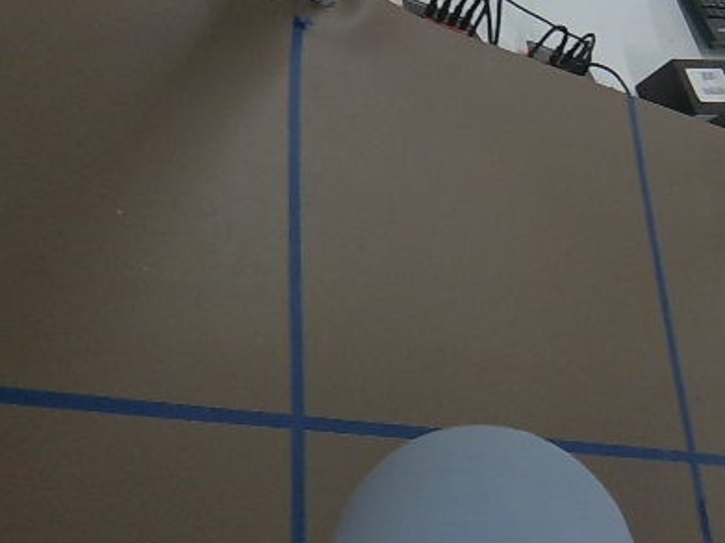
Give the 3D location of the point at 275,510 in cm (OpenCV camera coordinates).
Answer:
(-5.8, 16.0, 58.7)

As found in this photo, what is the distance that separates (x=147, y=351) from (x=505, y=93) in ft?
1.470

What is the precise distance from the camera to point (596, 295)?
80.4 cm

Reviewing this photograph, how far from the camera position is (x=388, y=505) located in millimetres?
168

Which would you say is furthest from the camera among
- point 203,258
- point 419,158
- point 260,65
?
point 419,158

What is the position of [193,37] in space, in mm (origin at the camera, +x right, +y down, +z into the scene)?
(-134, -186, 689)

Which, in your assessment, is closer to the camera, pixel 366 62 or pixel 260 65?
pixel 260 65

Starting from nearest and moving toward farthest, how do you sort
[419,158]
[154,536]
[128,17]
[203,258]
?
[154,536] → [203,258] → [128,17] → [419,158]

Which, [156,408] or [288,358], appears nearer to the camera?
[156,408]

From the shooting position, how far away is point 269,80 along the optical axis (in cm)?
71.0

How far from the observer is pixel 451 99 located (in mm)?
803

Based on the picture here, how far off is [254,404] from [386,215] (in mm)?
202

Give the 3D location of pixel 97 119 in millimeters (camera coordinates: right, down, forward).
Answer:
(-189, -109, 626)

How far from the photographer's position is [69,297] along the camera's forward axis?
574mm

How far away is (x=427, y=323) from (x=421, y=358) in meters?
0.031

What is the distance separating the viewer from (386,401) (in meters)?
0.658

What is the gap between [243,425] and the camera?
59.9 centimetres

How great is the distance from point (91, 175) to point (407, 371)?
0.899ft

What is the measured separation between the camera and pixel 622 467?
74.6cm

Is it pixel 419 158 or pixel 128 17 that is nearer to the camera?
pixel 128 17

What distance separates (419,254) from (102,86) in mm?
280

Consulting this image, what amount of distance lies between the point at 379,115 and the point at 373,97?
19mm

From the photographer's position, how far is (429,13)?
96.9 cm
